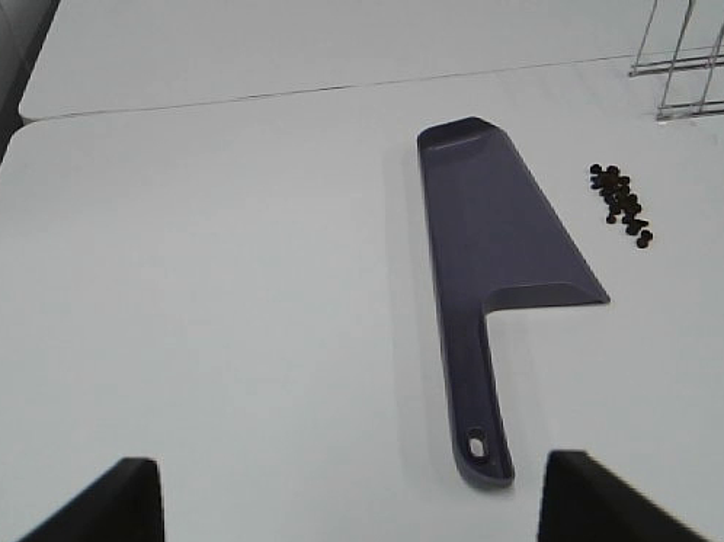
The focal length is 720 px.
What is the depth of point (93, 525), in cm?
9.3
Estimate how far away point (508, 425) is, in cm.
40.6
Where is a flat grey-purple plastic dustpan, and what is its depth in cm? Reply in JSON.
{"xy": [503, 234], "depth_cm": 50.0}
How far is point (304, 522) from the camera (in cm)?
37.5
